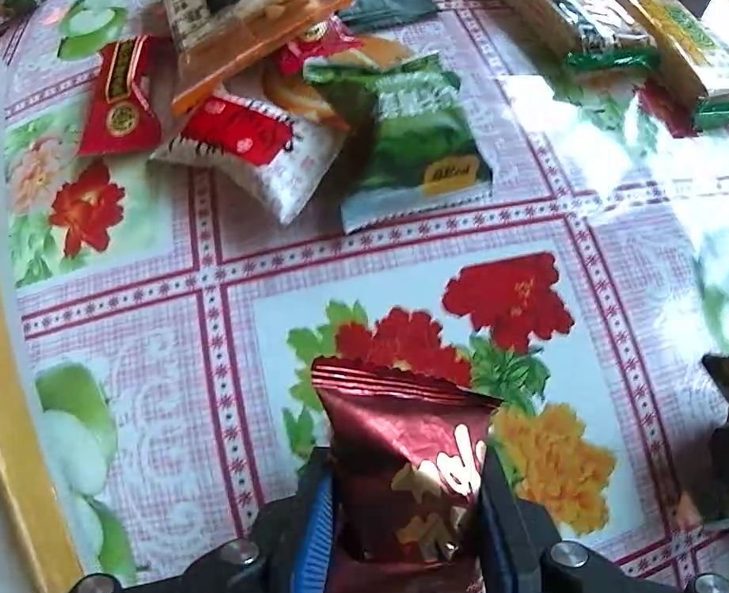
> Is the point at x=355, y=587 less than 7 inches away from where the picture was taken? Write 1 for yes and 0 for no.
1
> Camera distance of the point at x=688, y=347?
About 5.4 inches
> The point at x=178, y=97 is how far from the point at x=355, y=587?
About 6.2 inches
> Is it more than 3 inches from the camera to the point at x=672, y=354? Write 1 for yes and 0 for no.
1
> What's the depth to the point at x=178, y=97?
About 5.9 inches
> What's the depth of the point at x=168, y=37 in this frame?
About 6.9 inches
